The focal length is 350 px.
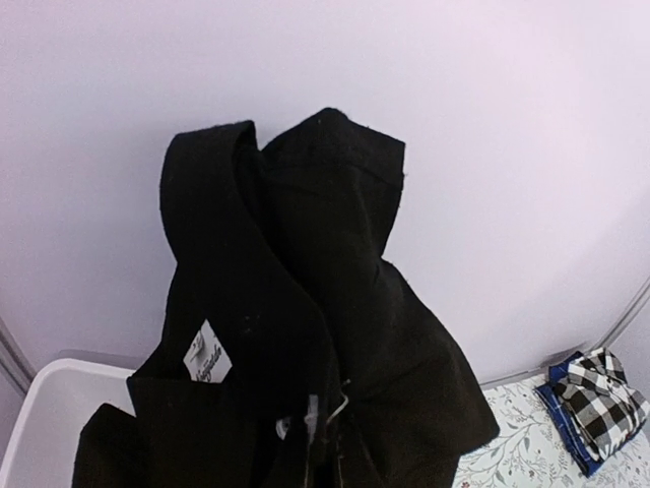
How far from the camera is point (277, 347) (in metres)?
0.104

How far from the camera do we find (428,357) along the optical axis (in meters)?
0.113

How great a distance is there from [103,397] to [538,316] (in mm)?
625

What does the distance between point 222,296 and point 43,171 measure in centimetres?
21.3

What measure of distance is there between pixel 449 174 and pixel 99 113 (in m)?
0.276

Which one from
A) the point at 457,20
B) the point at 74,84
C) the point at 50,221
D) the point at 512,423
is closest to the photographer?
the point at 74,84

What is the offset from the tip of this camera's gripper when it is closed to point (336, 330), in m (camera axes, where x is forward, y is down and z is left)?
(0.012, -0.023, -0.004)

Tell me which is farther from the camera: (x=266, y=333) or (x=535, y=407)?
(x=535, y=407)

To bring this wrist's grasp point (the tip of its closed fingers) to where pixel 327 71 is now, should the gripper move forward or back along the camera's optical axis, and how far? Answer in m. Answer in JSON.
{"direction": "forward", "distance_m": 0.117}

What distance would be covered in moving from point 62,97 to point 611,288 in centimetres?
84.0

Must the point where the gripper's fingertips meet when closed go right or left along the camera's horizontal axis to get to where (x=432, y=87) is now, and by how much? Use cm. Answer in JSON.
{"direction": "right", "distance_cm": 8.1}

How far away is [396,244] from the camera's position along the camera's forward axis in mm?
315

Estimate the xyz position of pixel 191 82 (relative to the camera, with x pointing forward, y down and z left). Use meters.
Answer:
(0.196, -0.100, 0.084)

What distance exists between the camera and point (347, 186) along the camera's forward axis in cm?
11.1

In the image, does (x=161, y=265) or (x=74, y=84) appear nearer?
(x=74, y=84)

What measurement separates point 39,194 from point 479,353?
0.593 m

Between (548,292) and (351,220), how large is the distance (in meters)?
0.474

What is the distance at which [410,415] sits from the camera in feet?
0.340

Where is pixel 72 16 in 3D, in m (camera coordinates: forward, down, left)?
(0.147, -0.140, 0.157)

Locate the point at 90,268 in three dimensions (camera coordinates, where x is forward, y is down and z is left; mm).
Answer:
(261, 26, 205)

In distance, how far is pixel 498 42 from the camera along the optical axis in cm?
21.3

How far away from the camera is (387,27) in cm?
19.8

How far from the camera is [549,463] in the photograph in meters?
0.432

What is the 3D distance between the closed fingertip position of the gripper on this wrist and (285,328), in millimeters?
29

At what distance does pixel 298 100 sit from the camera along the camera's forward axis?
0.719ft

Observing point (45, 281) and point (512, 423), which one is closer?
point (45, 281)

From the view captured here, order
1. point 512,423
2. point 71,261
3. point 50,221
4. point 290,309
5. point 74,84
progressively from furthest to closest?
point 512,423
point 71,261
point 50,221
point 74,84
point 290,309
